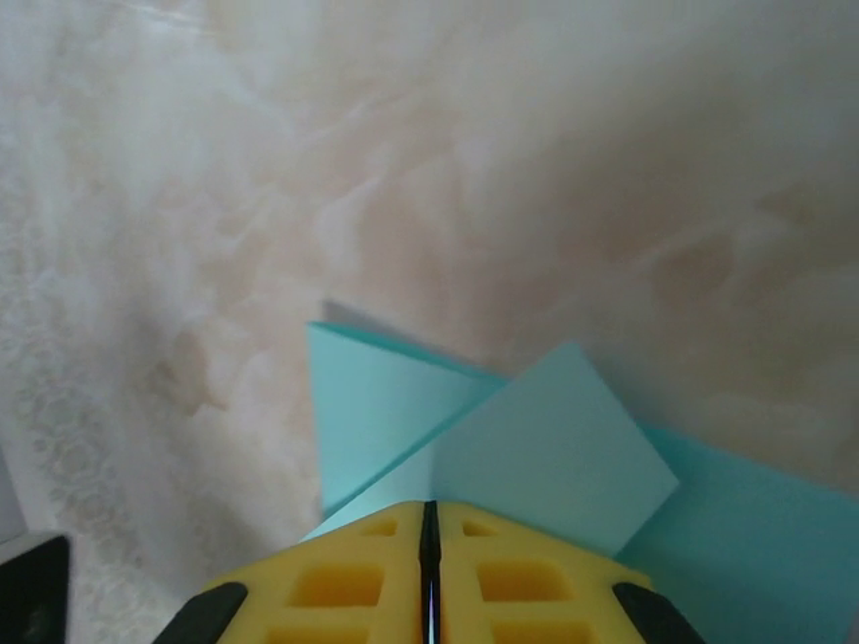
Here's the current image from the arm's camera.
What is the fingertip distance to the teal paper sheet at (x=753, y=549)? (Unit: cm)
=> I estimate 4.9 cm.
